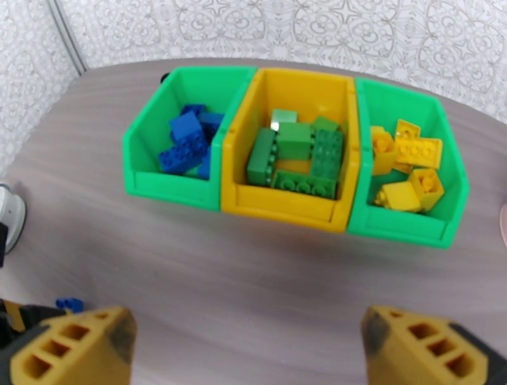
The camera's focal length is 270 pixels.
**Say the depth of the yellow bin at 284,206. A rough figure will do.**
Around 239 mm

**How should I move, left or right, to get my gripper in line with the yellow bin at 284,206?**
Right

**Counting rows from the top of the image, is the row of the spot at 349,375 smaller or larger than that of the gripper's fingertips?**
Larger

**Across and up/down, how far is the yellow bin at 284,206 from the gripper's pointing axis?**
Right 29 mm, down 34 mm

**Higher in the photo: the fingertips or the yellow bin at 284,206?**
The yellow bin at 284,206

